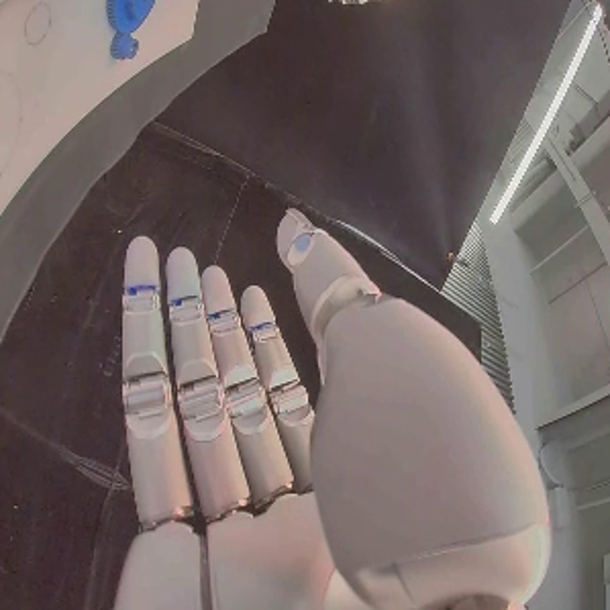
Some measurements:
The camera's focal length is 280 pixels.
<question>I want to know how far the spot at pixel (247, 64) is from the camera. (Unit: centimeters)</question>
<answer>Roughly 75.9 cm.</answer>
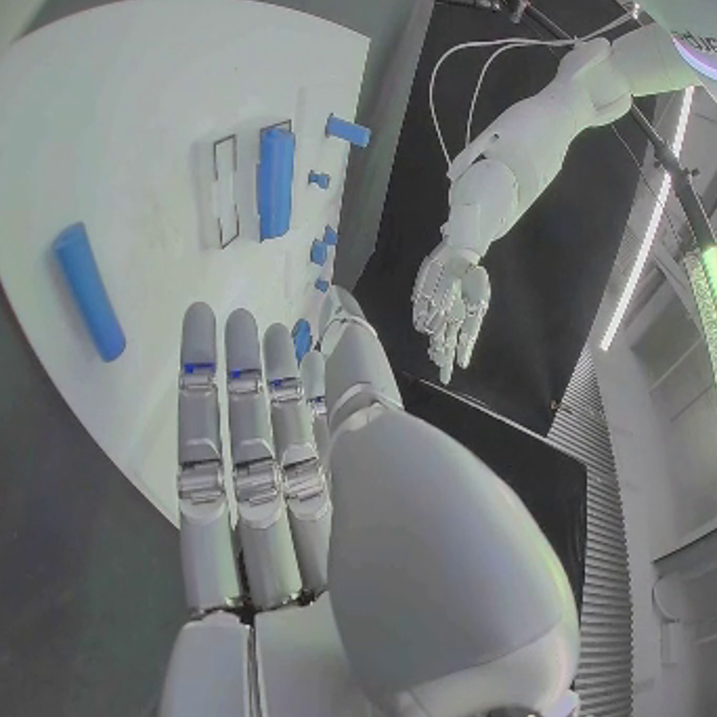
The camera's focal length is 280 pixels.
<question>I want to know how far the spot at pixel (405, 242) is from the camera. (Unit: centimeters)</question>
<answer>Roughly 95.1 cm.</answer>
